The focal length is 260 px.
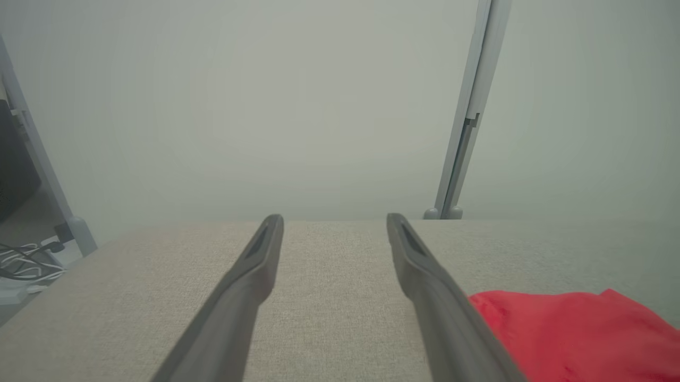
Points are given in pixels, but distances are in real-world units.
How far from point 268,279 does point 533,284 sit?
0.332m

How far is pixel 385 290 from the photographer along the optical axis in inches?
11.24

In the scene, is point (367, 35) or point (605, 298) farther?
point (367, 35)

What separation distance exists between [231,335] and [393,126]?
25.06 inches

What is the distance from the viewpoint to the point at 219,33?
0.515 metres

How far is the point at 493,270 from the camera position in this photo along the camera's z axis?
316 mm

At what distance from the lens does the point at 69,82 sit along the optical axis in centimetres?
51.2

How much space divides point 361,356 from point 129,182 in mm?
694

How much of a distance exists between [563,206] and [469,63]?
0.553 m

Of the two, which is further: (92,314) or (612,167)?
(612,167)

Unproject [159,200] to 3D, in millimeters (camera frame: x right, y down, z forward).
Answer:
(-461, -5, 650)

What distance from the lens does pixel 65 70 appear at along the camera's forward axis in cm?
50.2

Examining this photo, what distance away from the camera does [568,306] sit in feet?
0.728

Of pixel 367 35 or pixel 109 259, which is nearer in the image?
pixel 109 259

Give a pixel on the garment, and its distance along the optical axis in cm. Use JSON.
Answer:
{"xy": [573, 335], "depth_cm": 19.8}

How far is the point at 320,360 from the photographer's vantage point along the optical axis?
21.5 centimetres

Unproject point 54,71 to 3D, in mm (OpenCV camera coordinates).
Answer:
(-595, -272, 500)

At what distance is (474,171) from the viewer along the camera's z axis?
71.4 cm
